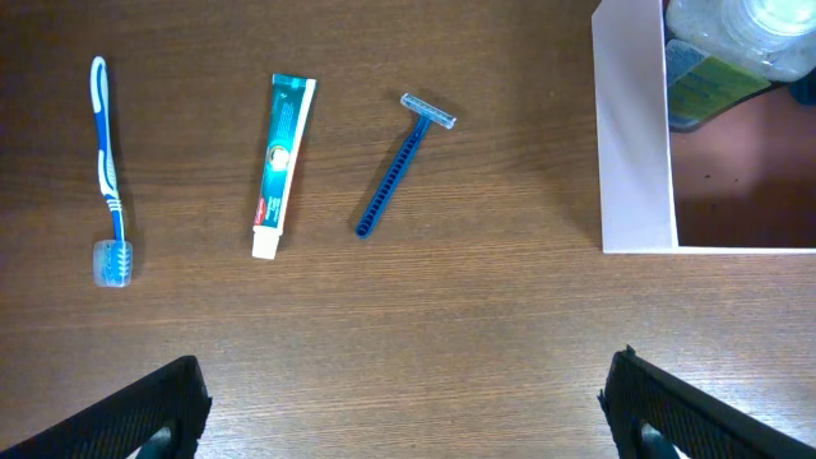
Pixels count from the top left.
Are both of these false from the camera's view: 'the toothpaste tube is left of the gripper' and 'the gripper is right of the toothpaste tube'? no
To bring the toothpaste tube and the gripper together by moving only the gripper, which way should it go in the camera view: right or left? left
